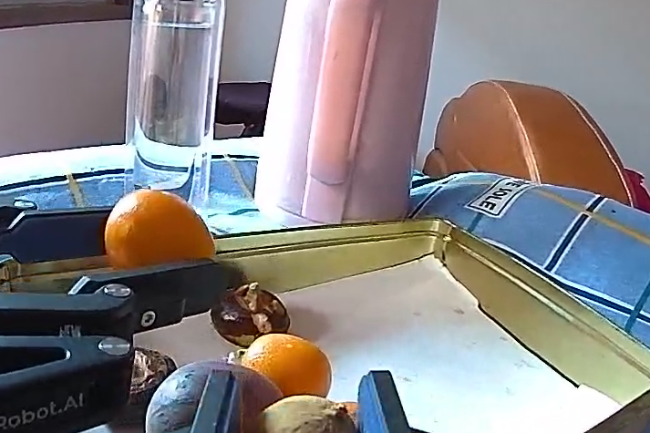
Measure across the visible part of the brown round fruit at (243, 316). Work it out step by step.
Actual size ≈ 3.7 cm
Edges: (215, 328), (282, 302)
Apparent size = √((282 - 215)² + (328 - 302)²) = 72 px
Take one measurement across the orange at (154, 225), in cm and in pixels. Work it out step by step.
Actual size ≈ 3.5 cm
Edges: (103, 232), (202, 220)
Apparent size = √((202 - 103)² + (232 - 220)²) = 100 px
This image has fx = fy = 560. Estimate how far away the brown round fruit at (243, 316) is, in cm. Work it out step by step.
Distance from the camera = focal length · actual size / apparent size = 560 · 3.7 / 72 = 28.8 cm
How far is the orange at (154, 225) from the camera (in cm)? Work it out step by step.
Distance from the camera = focal length · actual size / apparent size = 560 · 3.5 / 100 = 19.6 cm
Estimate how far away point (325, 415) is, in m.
0.11
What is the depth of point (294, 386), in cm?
22.8
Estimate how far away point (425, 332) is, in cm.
32.0
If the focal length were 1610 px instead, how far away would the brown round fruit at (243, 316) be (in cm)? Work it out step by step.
Distance from the camera = focal length · actual size / apparent size = 1610 · 3.7 / 72 = 82.7 cm
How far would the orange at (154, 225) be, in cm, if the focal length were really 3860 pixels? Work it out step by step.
Distance from the camera = focal length · actual size / apparent size = 3860 · 3.5 / 100 = 135.1 cm
